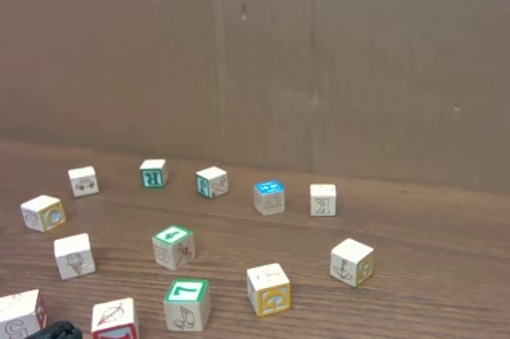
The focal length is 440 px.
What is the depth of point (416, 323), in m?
0.360
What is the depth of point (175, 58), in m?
0.641
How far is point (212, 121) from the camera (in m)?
0.666
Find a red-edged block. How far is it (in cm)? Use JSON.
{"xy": [116, 338], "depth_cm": 32.1}
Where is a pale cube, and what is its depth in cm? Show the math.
Pixel: (187, 298)
Opposite edges: (187, 279), (187, 330)
Size in pixels = 330 - 279 = 51 px
Real size ≈ 4.0 cm
Depth = focal length × real size / size in pixels = 440 × 4.0 / 51 = 34.5 cm
